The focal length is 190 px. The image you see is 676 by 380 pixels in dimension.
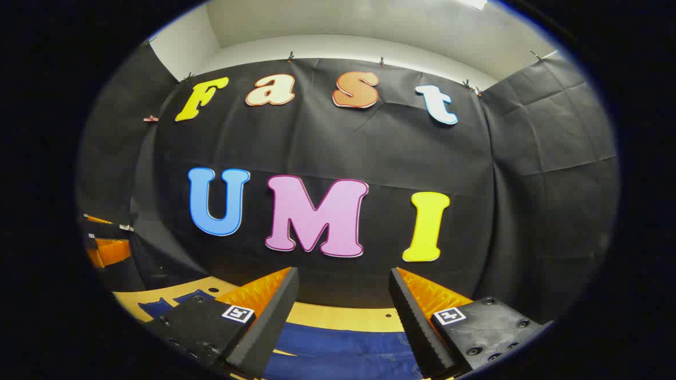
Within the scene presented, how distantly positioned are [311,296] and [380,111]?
2.764 feet

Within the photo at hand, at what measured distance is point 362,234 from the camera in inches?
22.46

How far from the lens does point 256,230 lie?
0.592m

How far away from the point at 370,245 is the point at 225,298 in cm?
53.7

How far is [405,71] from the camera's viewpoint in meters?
0.653

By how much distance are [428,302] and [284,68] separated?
3.225 feet

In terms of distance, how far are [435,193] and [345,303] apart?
1.915 feet

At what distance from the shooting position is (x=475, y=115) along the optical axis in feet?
2.053

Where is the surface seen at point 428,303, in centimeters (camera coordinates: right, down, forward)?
(5.1, 7.4, 7.6)

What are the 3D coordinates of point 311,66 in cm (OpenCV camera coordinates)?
(-13.0, -63.9, 65.6)

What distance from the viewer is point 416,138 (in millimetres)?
602

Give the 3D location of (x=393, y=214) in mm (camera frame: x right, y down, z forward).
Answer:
(179, 92, 574)

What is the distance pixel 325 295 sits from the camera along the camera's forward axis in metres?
0.591

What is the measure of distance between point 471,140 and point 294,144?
2.352ft

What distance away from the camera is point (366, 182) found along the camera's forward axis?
0.584m

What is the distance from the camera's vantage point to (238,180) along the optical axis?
60.6cm

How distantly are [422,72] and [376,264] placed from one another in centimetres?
99.0

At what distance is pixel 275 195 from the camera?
590 millimetres
